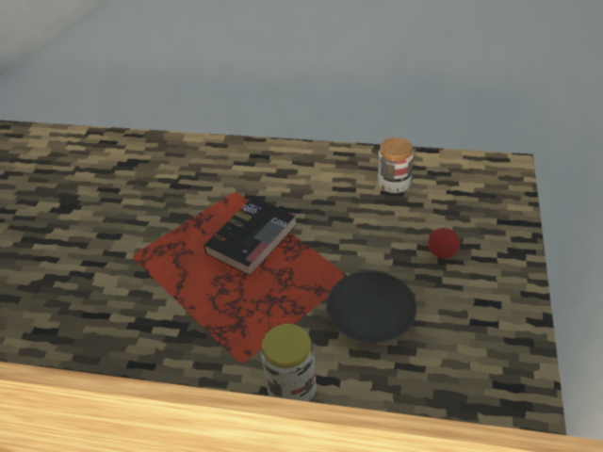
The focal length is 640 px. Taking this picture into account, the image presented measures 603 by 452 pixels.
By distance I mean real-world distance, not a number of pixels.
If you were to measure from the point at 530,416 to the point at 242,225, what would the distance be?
703 mm

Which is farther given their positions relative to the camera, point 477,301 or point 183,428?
point 477,301

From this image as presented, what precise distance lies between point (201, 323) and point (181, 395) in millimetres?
647

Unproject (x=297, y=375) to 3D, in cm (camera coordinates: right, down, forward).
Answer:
(-0.7, 24.8, 106.6)

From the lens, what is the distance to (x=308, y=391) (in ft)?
3.68

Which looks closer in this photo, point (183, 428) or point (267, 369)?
point (183, 428)

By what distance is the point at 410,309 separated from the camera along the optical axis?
1.26 metres

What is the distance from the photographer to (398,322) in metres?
1.25

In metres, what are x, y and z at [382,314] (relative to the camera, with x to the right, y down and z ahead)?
(0.162, 0.175, 1.275)

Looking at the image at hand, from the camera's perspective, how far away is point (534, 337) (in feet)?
4.01

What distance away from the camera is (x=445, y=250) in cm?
133.5

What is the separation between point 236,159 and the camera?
5.412 ft

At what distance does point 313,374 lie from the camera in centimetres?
111.3

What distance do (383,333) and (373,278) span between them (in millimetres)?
127

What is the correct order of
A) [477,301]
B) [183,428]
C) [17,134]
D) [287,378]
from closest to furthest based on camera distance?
[183,428] → [287,378] → [477,301] → [17,134]

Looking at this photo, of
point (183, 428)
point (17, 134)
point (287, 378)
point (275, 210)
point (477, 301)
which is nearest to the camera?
point (183, 428)

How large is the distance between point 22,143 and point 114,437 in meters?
1.25

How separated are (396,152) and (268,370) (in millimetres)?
623

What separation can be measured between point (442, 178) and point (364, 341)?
0.54 m

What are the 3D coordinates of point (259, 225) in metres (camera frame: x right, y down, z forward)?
(-0.093, -0.001, 1.432)

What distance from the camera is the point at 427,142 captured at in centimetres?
290.0

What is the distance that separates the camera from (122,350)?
49.30 inches

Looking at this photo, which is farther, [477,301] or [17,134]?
[17,134]
